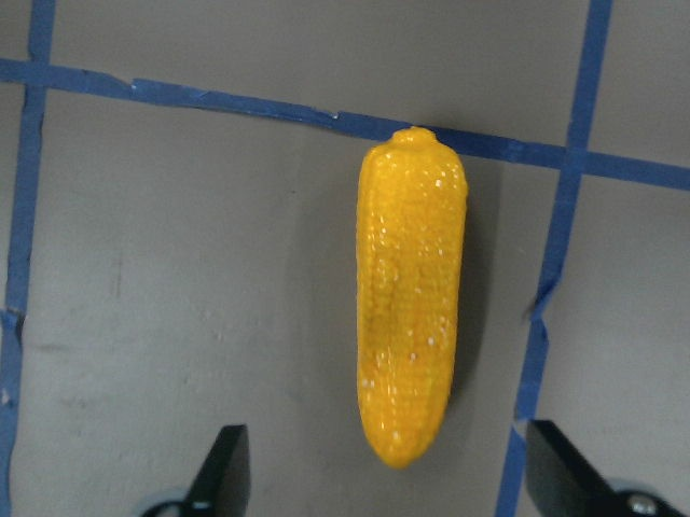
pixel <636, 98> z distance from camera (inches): 8.4
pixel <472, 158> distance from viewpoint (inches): 8.5
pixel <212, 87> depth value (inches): 8.4
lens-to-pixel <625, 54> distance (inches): 8.4
